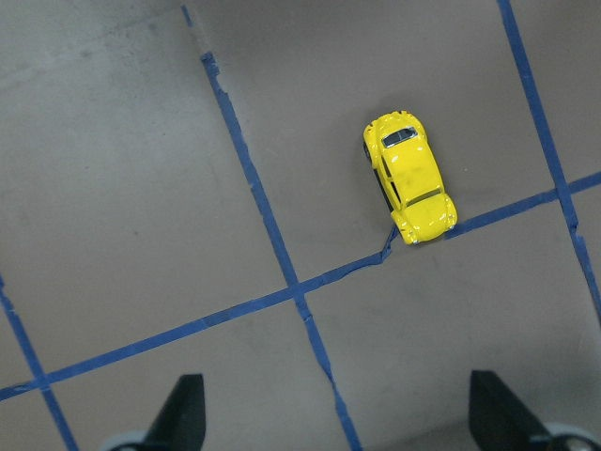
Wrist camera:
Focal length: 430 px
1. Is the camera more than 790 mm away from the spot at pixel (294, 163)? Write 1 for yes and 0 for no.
0
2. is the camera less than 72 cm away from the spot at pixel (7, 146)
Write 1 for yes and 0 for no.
1
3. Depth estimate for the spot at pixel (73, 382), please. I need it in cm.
38.8 cm
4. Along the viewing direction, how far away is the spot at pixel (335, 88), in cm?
35.8 cm
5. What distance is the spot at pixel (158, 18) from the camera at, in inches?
13.9 in
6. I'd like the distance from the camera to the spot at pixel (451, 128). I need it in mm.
361 mm
